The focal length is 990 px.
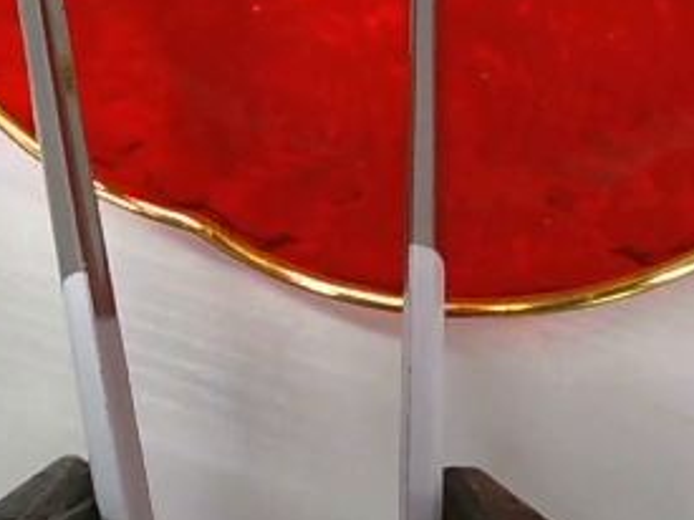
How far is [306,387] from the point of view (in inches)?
8.04

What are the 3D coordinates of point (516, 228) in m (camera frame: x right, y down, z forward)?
(0.031, -0.005, 0.186)

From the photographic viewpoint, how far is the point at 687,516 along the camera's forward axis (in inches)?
7.76

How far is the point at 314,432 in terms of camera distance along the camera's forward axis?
204 millimetres

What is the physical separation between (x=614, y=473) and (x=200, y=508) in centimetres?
8.5

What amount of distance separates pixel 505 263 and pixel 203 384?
0.225 ft

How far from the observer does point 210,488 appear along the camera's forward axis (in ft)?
0.671

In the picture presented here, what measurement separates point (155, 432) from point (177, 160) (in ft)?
0.192

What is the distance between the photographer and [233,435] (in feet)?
0.672

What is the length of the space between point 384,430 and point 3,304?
86mm

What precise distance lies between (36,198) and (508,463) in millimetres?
114

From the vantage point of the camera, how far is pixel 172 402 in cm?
20.6

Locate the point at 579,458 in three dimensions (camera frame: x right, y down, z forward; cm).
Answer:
(4.7, 4.0, 19.9)

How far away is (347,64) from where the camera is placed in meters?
0.201

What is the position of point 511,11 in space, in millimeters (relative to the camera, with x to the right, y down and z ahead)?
(32, -48, 202)

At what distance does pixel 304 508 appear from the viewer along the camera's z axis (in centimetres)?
20.3

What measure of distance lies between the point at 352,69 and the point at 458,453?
80 millimetres

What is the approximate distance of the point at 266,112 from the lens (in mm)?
198
